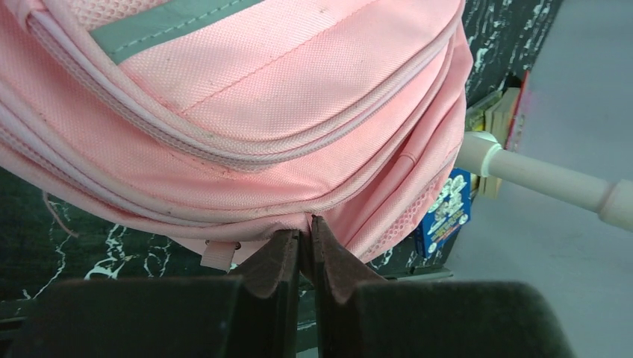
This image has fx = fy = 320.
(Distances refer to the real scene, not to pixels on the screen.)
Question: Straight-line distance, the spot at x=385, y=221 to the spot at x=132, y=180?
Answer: 4.5 in or so.

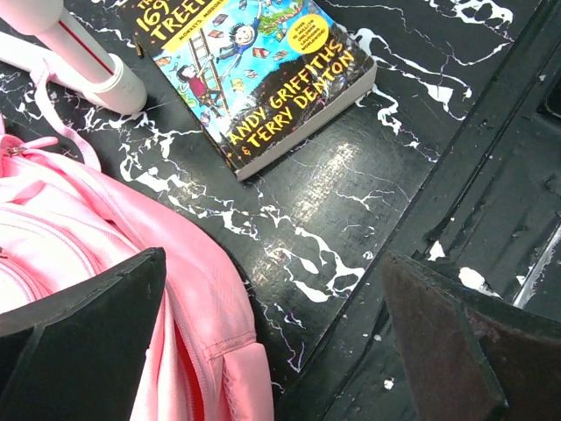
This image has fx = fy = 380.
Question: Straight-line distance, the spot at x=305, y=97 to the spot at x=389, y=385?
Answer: 8.3 in or so.

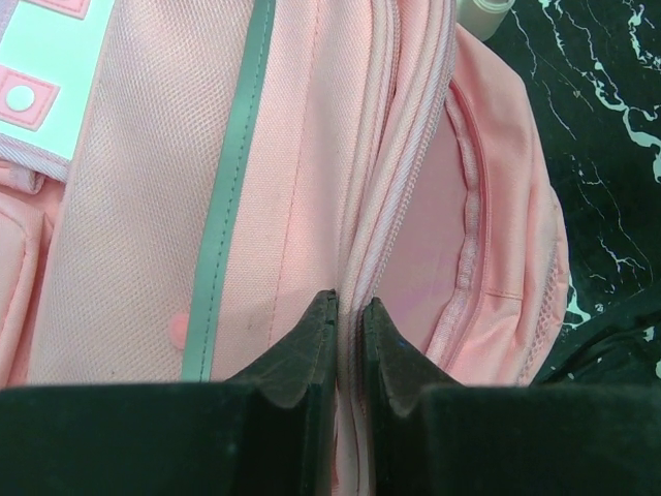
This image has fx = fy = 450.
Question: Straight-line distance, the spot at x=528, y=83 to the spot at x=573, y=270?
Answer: 6.0 in or so.

